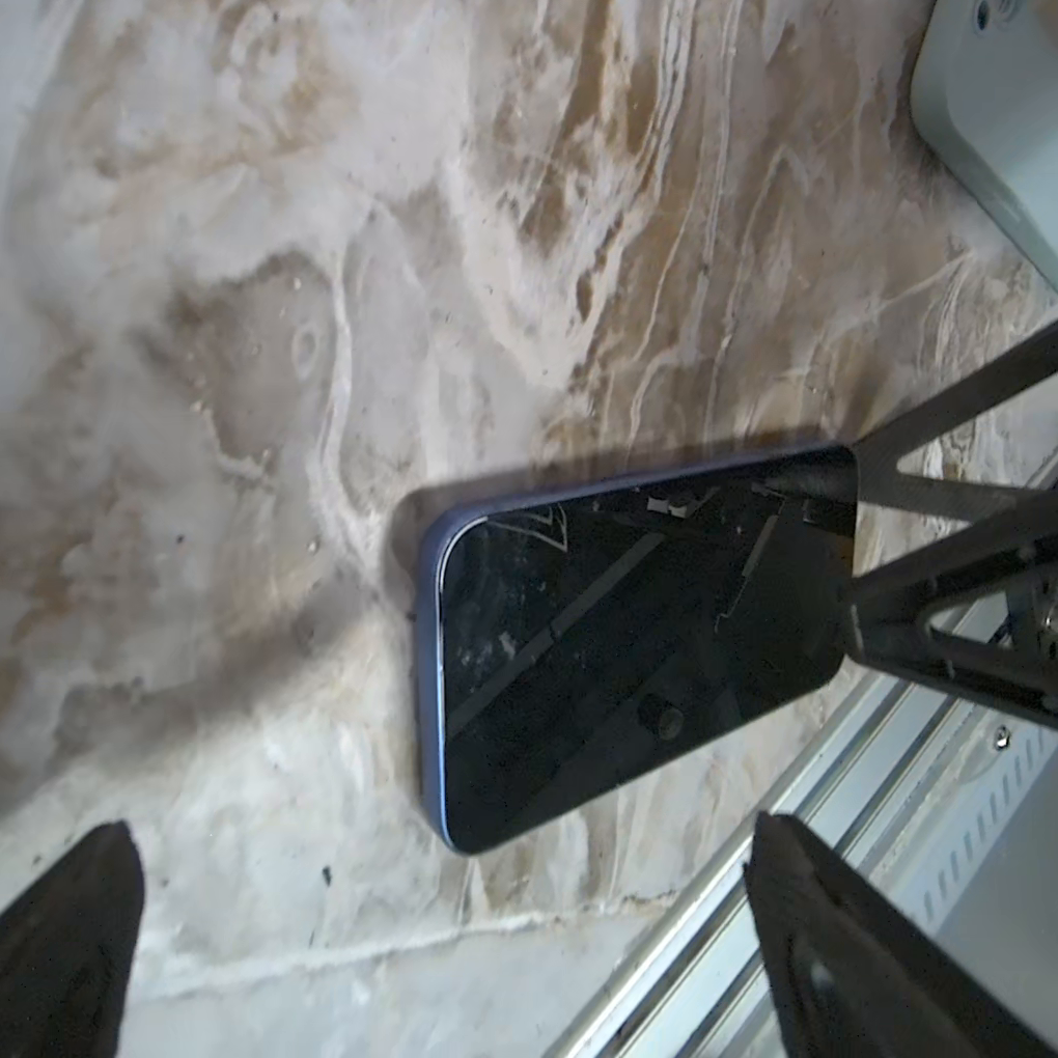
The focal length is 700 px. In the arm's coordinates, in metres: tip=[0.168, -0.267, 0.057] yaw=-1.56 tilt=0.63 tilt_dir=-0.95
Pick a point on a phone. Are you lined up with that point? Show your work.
Phone: at (624, 610)
Where the gripper would land, going straight down: (312, 720)
Gap right in the image ≈ 0.075 m
Gap up in the image ≈ 0.010 m
Image right, in the arm's axes = (cos(yaw), sin(yaw)) = (cos(-1.56), sin(-1.56)) = (0.011, -1.000)
Image up, in the arm's axes = (-sin(yaw), cos(yaw)) = (1.000, 0.011)
Move = gap right × image right + gap up × image up = 0.075 × (0.011, -1.000) + 0.010 × (1.000, 0.011) = (0.011, -0.075) m
Target = tip + move = (0.168, -0.267) + (0.011, -0.075) = (0.179, -0.342) m
Length of the move = √(0.011² + (-0.075)²) = 0.076 m
Lined up (within 0.02 m)? 0.076 ≥ 0.02, so no
